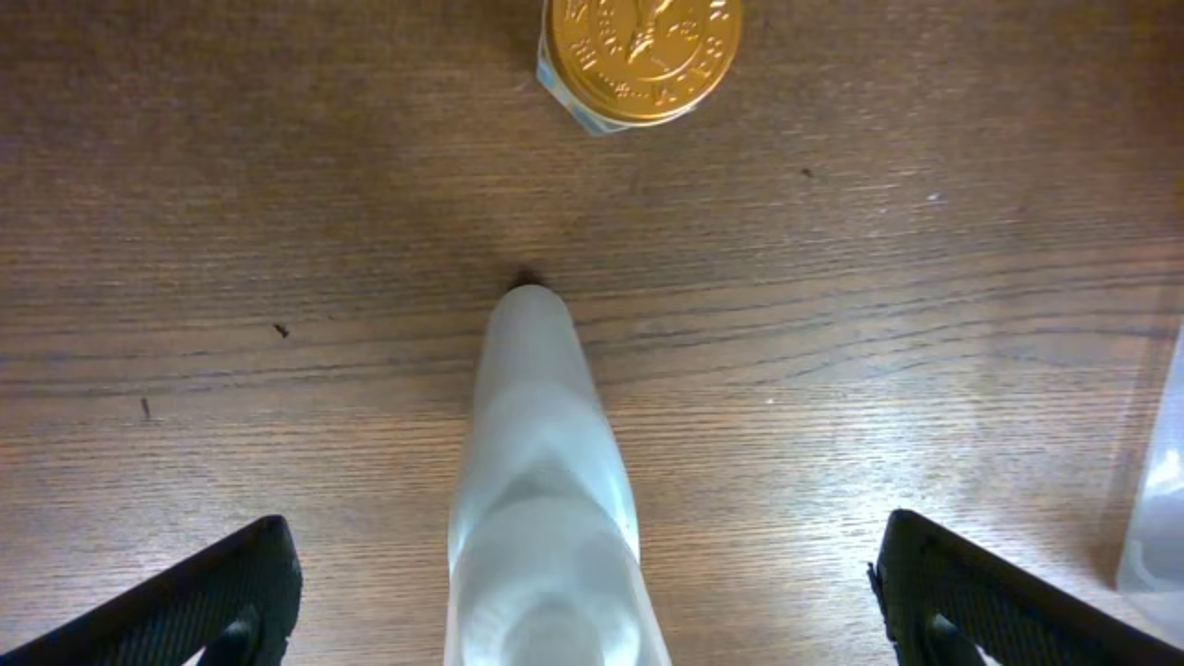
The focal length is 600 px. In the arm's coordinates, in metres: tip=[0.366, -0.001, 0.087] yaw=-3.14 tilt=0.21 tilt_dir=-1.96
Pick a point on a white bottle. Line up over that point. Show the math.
White bottle: at (548, 600)
Spot straight below the gripper: (587, 547)
Offset right in the picture: about -0.007 m
Offset up in the picture: about 0.004 m
Picture right, in the arm's axes = (cos(yaw), sin(yaw)) = (cos(-3.14), sin(-3.14)) = (-1.000, -0.002)
Picture up, in the arm's axes = (-sin(yaw), cos(yaw)) = (0.002, -1.000)
Move = offset right * picture right + offset up * picture up = -0.007 * (-1.000, -0.002) + 0.004 * (0.002, -1.000) = (0.007, -0.004) m
New position = tip + move = (0.366, -0.001) + (0.007, -0.004) = (0.373, -0.005) m
Distance to move = sqrt(0.007^2 + (-0.004)^2) = 0.008 m
Lined up before moving (within 0.02 m)? 0.008 < 0.02, so yes
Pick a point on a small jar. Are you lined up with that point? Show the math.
Small jar: at (635, 54)
Spot straight below the gripper: (587, 547)
Offset right in the picture: about 0.012 m
Offset up in the picture: about 0.081 m
Picture right, in the arm's axes = (cos(yaw), sin(yaw)) = (cos(-3.14), sin(-3.14)) = (-1.000, -0.002)
Picture up, in the arm's axes = (-sin(yaw), cos(yaw)) = (0.002, -1.000)
Move = offset right * picture right + offset up * picture up = 0.012 * (-1.000, -0.002) + 0.081 * (0.002, -1.000) = (-0.012, -0.081) m
New position = tip + move = (0.366, -0.001) + (-0.012, -0.081) = (0.354, -0.082) m
Distance to move = sqrt((-0.012)^2 + (-0.081)^2) = 0.082 m
Lined up (within 0.02 m)? 0.082 >= 0.02, so no
